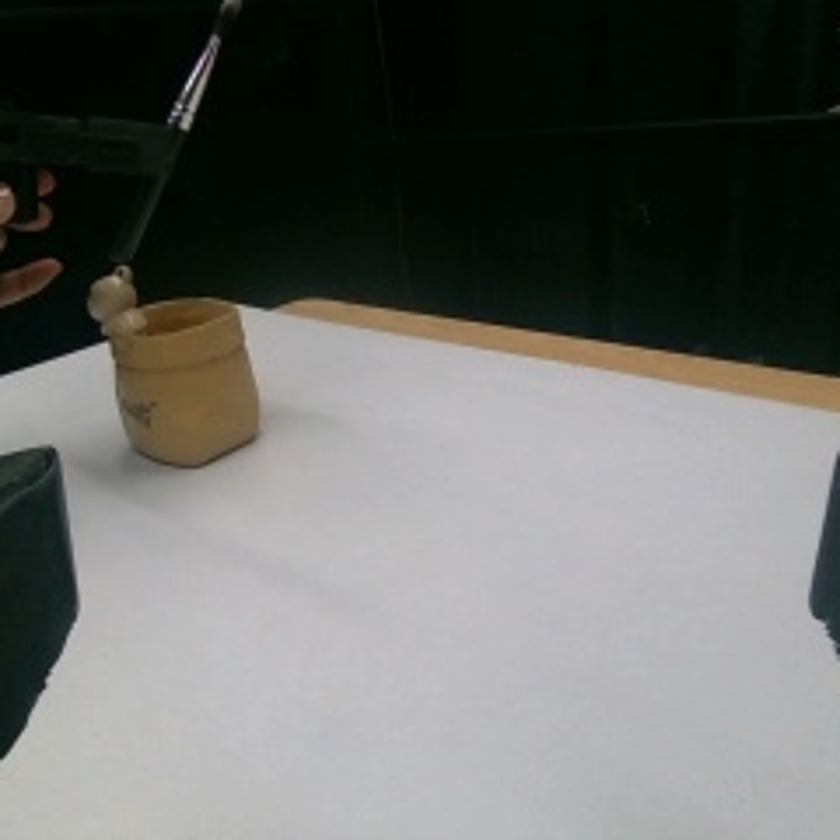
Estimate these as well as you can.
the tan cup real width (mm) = 74
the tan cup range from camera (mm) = 401
